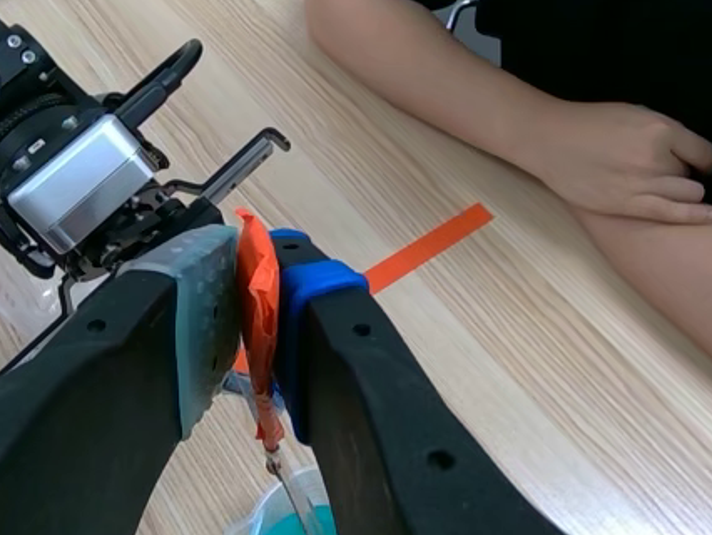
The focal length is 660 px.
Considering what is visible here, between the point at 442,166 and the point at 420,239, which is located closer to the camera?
the point at 420,239

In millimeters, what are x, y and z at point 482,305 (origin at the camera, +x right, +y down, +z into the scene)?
(96, 28, 509)

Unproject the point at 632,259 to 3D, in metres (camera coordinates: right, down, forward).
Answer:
(0.207, -0.006, 0.503)

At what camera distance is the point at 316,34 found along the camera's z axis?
616 mm

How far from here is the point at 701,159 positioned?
1.597 ft

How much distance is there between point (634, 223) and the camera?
495 mm

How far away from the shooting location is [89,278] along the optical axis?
0.875 ft

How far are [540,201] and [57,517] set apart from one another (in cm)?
53.3

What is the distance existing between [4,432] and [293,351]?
0.051 meters

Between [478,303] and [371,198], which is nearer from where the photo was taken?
[478,303]

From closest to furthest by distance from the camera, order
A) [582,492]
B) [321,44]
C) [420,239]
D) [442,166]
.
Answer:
1. [582,492]
2. [420,239]
3. [442,166]
4. [321,44]

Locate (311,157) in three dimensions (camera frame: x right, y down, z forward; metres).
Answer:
(-0.040, -0.097, 0.575)

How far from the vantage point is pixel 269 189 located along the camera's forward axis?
0.555m

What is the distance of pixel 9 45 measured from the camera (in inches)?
10.37

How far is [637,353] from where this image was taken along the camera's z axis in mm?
497

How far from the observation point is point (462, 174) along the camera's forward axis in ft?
1.881

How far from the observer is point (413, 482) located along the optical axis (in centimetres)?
6.5

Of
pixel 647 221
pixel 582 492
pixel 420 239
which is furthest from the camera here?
pixel 420 239

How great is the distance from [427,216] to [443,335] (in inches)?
4.24

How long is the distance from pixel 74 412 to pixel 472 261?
18.60 inches

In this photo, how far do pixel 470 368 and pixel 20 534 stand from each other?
1.429 feet

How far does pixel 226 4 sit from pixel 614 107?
409 mm

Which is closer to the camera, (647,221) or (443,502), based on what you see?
(443,502)
